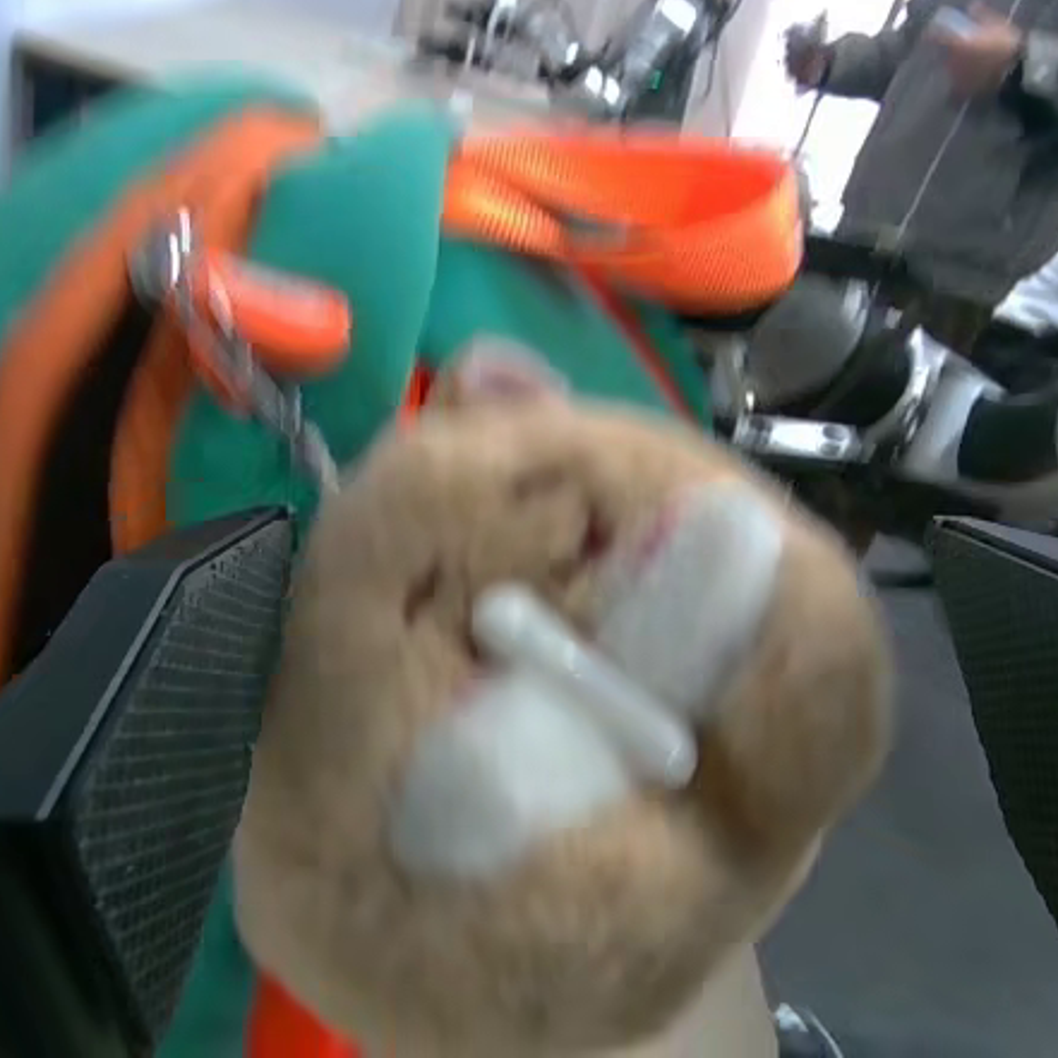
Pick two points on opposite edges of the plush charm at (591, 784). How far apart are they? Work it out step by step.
True size ≈ 5.7 cm
Endpoints: (296, 575), (774, 913)
Apparent size = √((774 - 296)² + (913 - 575)²) = 585 px
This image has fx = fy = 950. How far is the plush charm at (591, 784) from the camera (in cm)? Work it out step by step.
Depth = focal length · true size / apparent size = 950 · 5.7 / 585 = 9.3 cm
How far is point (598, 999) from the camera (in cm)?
8.4
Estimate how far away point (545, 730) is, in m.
0.090
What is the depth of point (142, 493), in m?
0.111
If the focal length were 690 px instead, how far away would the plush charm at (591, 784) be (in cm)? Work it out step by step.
Depth = focal length · true size / apparent size = 690 · 5.7 / 585 = 6.7 cm
